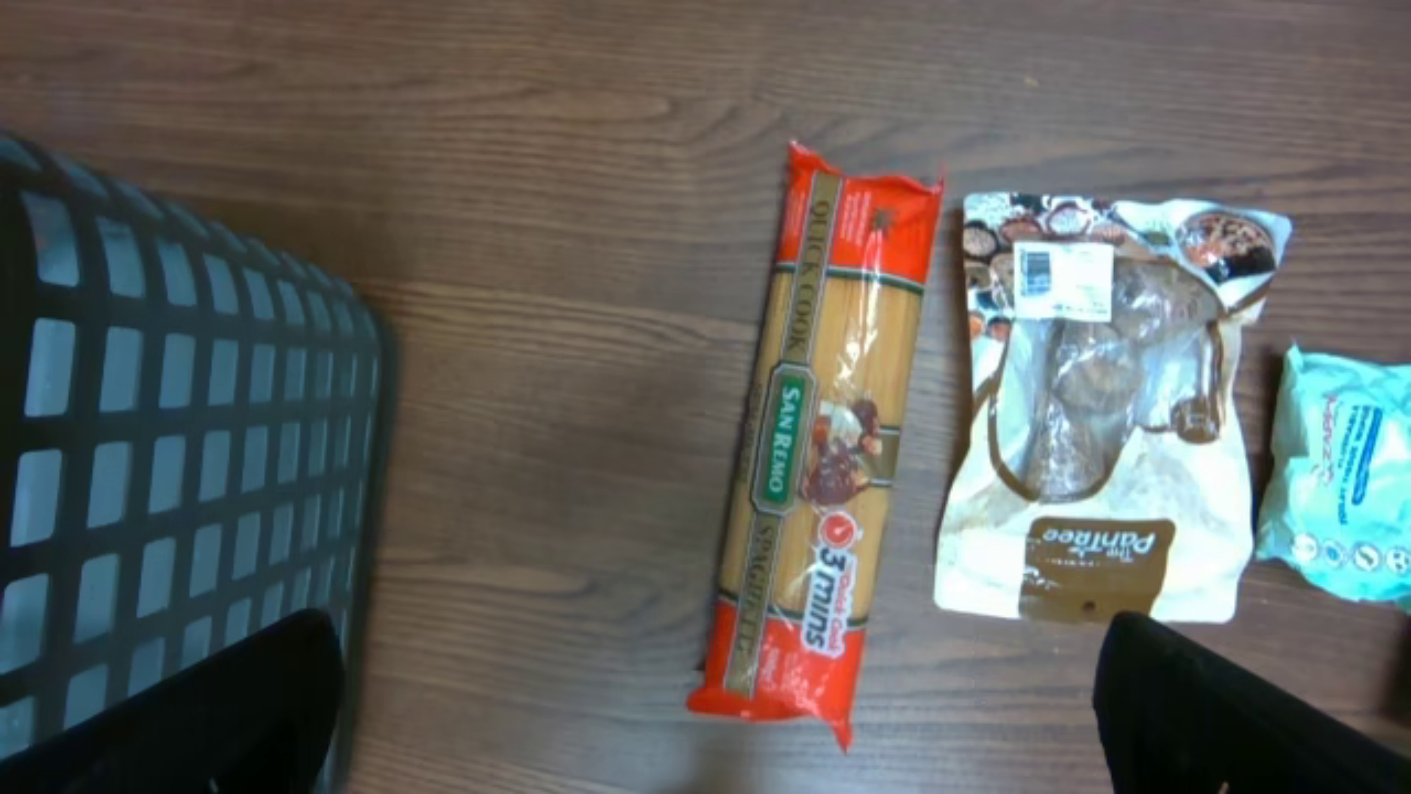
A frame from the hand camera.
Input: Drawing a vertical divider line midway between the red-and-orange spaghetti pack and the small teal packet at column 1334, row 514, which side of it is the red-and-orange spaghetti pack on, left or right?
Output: left
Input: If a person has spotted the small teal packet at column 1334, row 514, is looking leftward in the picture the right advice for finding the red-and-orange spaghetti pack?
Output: yes
